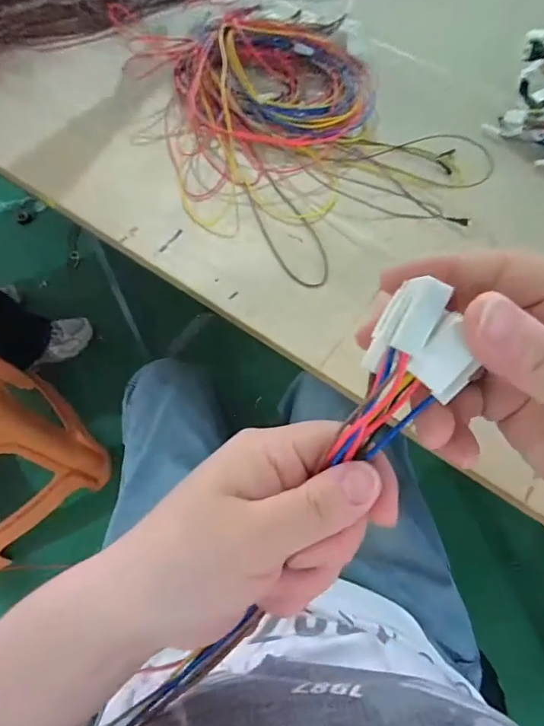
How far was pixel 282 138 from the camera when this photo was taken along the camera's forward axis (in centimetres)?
52.4

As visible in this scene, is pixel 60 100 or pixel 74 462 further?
pixel 74 462

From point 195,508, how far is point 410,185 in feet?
1.61

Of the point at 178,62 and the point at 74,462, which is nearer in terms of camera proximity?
the point at 178,62

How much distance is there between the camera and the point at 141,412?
515 mm

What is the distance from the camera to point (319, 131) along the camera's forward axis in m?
0.54

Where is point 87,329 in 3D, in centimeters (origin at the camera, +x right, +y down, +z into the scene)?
(-49.5, -8.8, 116.0)

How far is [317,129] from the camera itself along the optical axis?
53.6cm

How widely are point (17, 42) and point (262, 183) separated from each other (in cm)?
45.6

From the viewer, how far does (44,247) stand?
1429 millimetres

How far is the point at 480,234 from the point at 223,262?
11.41 inches

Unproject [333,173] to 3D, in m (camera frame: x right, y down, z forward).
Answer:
(0.072, -0.221, 0.508)

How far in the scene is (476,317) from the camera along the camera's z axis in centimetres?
13.2

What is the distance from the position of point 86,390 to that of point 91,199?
783mm

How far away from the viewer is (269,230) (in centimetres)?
48.0

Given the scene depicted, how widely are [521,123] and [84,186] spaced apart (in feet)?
1.77

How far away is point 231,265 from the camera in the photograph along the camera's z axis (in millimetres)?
459

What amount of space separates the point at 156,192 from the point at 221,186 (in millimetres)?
75

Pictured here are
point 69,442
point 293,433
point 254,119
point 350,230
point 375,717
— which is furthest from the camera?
point 69,442

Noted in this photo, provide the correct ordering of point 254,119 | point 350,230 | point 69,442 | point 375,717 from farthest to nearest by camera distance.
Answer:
point 69,442 → point 254,119 → point 350,230 → point 375,717

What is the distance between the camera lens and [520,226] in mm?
507

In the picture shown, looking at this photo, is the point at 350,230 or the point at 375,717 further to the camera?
the point at 350,230

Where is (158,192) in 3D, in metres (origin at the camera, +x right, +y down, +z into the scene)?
(-0.131, -0.197, 0.503)
